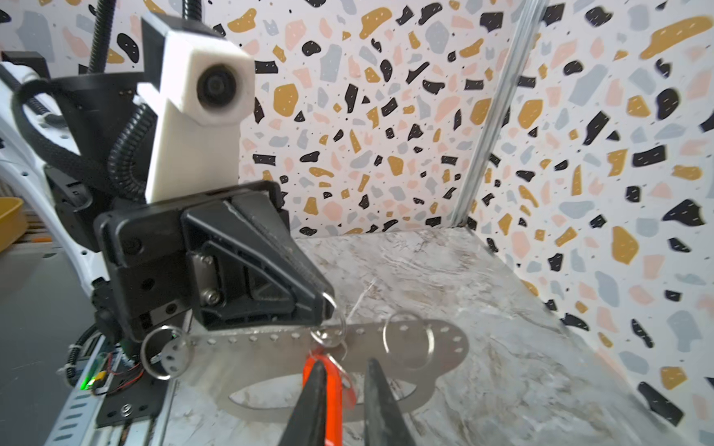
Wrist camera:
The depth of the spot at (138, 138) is 14.8 centimetres.
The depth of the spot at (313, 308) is 11.5 centimetres.
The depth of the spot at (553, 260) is 63.8 centimetres.
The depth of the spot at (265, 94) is 58.0 centimetres.
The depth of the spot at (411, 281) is 63.3 centimetres.
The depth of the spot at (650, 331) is 48.9 centimetres.
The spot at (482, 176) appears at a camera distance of 81.9 centimetres.
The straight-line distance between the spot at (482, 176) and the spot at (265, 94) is 62.8 centimetres.
